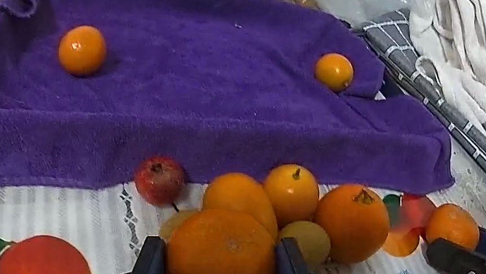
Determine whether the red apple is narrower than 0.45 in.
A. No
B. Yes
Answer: A.
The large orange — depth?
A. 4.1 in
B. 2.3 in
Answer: A.
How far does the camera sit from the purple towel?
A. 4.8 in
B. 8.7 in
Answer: B.
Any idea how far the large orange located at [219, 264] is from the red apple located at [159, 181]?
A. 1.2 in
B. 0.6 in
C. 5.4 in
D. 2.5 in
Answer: D.
